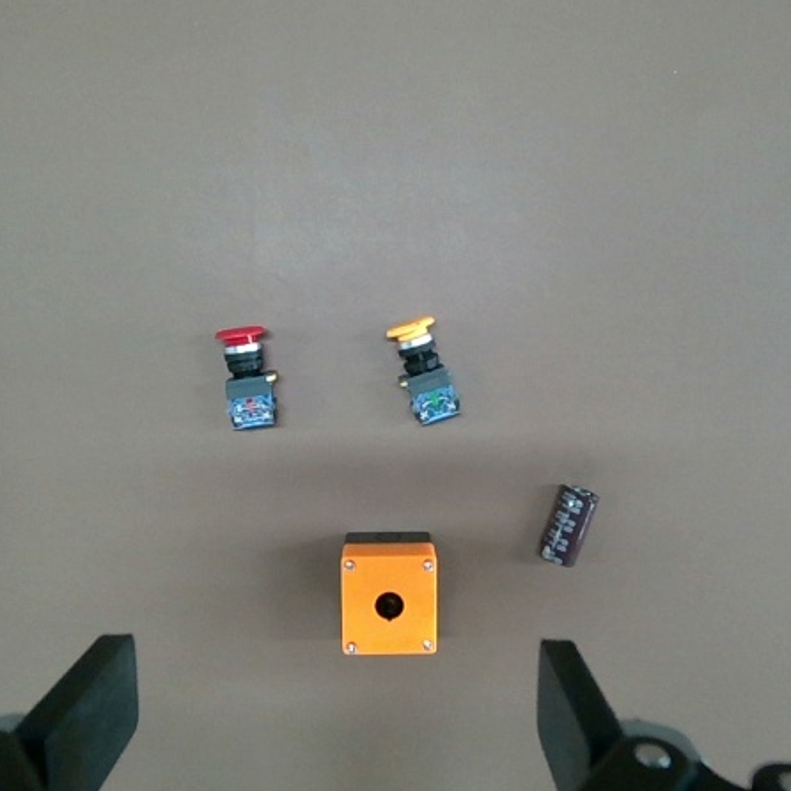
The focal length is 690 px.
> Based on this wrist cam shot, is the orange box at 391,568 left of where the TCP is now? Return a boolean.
false
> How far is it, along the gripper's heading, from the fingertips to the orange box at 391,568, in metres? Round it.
0.34 metres
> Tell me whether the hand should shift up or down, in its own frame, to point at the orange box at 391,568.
down
